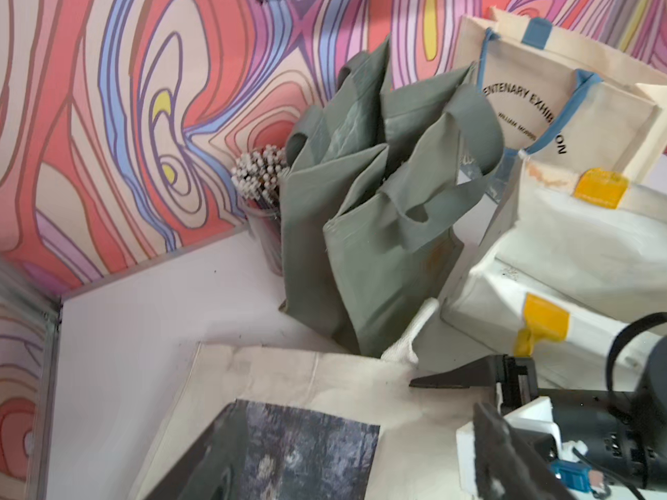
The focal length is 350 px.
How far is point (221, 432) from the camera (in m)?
0.082
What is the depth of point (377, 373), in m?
0.353
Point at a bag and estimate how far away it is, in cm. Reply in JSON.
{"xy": [375, 202], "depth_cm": 28.3}
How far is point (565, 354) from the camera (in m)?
0.304
